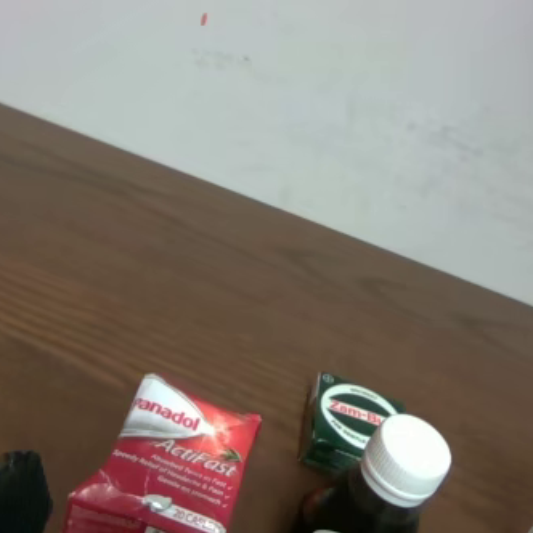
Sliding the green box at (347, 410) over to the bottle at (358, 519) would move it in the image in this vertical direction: down.
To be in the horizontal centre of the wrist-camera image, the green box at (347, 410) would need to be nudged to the left.
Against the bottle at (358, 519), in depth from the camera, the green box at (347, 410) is farther.
